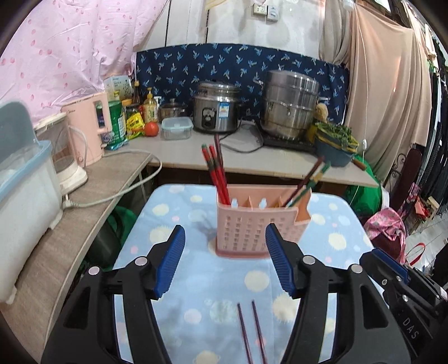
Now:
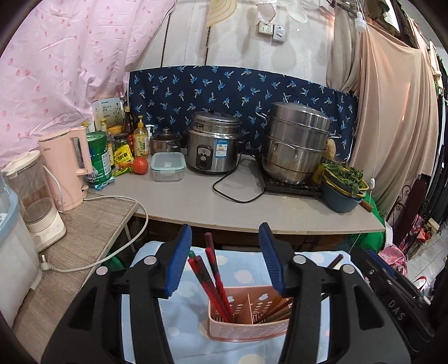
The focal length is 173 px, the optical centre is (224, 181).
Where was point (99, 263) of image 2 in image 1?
[120, 195]
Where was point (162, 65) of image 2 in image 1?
[166, 45]
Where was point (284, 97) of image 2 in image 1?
[278, 68]
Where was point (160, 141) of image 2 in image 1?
[168, 109]
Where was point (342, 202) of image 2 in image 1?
[334, 155]
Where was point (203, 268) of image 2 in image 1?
[213, 156]
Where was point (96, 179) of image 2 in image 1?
[112, 141]
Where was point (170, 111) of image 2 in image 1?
[175, 84]
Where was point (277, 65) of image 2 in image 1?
[271, 41]
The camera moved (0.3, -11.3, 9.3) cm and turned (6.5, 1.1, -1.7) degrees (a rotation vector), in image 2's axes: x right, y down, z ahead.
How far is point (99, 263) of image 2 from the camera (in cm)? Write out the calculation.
In image 1: (120, 195)
Lens distortion: too large to triangulate
Depth ≈ 27.4 cm
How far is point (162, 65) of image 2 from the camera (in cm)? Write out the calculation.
In image 1: (166, 45)
Lens distortion: too large to triangulate
Depth ≈ 86.6 cm
